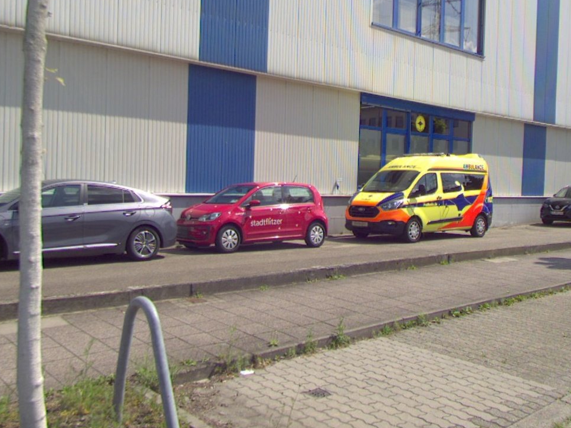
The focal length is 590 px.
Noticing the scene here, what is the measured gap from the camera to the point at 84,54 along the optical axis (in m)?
11.9

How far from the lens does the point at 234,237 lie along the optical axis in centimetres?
1207

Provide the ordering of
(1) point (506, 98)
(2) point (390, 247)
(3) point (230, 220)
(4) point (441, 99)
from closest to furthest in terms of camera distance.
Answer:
(3) point (230, 220) → (2) point (390, 247) → (4) point (441, 99) → (1) point (506, 98)

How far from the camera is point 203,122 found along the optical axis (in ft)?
45.5

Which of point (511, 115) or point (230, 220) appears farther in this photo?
point (511, 115)

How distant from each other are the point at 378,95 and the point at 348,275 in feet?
34.6

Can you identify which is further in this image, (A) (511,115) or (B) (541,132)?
(B) (541,132)

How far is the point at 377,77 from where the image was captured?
1722 centimetres

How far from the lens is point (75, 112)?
11869 millimetres

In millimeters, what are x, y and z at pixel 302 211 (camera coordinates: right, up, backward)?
(388, 50, -13274)

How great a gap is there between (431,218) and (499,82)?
8.69 meters

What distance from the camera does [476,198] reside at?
17.2 metres

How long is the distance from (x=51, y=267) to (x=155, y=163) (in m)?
4.03

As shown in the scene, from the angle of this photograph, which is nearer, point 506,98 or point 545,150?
point 506,98

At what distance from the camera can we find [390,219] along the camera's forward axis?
15.0 metres

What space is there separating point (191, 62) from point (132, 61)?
148 cm

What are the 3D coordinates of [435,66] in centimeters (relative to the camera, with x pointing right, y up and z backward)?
(491, 468, -1902)

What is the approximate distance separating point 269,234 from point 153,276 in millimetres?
4193

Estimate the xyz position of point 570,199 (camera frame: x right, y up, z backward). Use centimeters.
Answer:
(1125, 55, -2308)

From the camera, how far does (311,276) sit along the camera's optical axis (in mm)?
7861

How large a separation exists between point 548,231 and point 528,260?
10.1 meters

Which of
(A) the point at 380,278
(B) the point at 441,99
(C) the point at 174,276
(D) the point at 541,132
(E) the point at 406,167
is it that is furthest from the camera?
(D) the point at 541,132

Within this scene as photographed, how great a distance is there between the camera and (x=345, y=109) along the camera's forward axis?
55.5 ft
